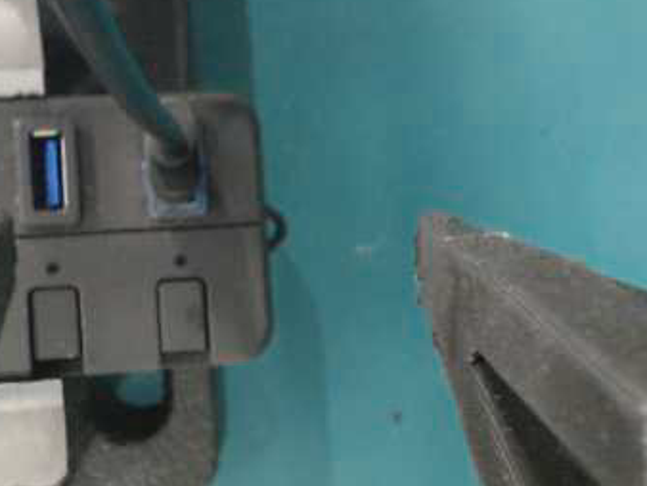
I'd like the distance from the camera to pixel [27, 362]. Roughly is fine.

Somewhere near 19 cm.

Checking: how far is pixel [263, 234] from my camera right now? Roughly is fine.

Somewhere near 20 cm.

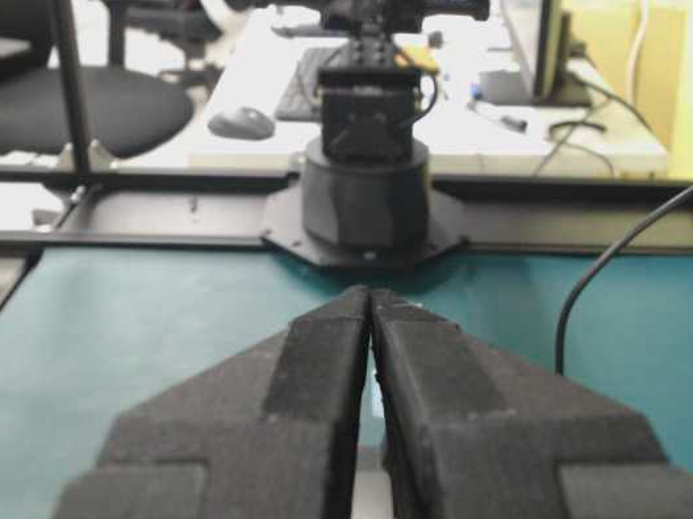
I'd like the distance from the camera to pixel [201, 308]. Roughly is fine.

Somewhere near 68 cm.

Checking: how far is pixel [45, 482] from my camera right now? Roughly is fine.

Somewhere near 51 cm.

